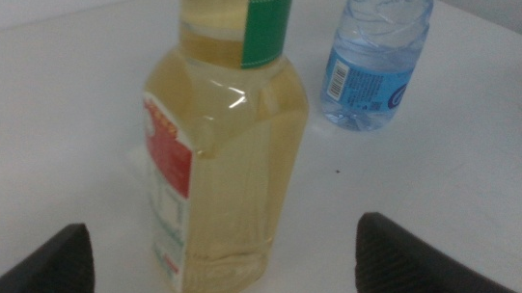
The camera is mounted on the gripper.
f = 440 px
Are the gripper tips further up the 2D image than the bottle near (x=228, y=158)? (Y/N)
N
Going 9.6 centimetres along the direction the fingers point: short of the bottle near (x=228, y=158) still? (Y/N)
N
